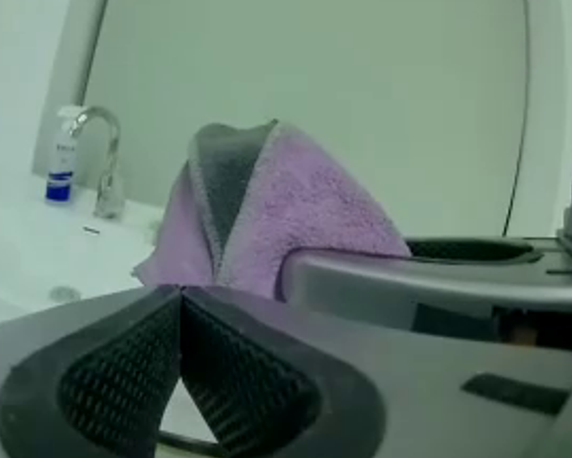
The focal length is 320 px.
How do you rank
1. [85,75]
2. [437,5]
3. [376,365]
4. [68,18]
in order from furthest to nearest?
[437,5] > [85,75] > [68,18] > [376,365]

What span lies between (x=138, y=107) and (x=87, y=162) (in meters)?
0.233

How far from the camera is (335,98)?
37.00 inches

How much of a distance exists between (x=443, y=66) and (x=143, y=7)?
39.87 inches

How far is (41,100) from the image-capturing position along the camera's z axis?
24.96 inches

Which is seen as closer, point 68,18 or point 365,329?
point 365,329

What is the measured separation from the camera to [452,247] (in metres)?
0.152

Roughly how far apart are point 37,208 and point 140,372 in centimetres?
72.6

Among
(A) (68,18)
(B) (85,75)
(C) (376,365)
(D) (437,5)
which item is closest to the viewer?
(C) (376,365)

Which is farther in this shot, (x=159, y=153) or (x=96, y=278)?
(x=159, y=153)

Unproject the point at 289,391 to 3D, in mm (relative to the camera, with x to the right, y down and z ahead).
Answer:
(2, 35, 71)

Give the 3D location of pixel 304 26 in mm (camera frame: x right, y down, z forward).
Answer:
(89, -599, 869)

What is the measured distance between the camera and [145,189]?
904mm

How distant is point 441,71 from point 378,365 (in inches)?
45.97

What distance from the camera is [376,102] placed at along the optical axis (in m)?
0.967

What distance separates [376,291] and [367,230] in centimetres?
3.2

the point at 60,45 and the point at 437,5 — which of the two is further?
the point at 437,5

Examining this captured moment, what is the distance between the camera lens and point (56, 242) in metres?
0.598

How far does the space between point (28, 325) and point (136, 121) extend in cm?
93.7

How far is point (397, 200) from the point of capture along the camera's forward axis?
3.460 feet

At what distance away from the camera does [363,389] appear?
6.4cm

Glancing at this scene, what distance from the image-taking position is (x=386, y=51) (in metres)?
0.936

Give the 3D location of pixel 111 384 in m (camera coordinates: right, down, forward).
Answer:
(-0.038, 0.040, 0.070)
